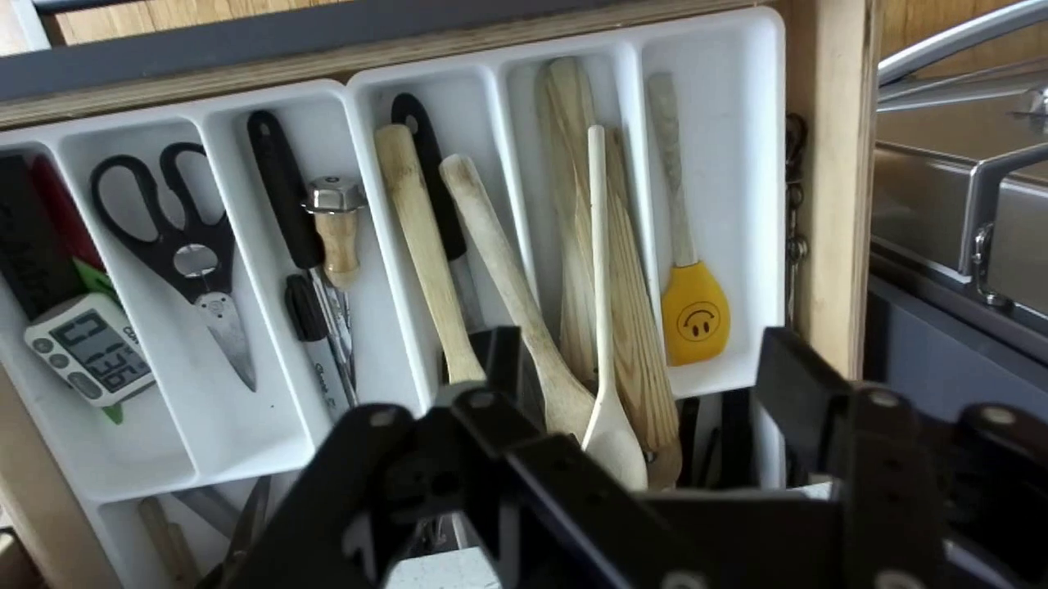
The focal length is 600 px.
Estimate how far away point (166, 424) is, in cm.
49.3
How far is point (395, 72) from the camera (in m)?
0.378
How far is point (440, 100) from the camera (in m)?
0.416
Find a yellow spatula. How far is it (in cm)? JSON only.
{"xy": [697, 318], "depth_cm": 49.0}
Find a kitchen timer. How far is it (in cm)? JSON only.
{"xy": [90, 348], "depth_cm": 44.7}
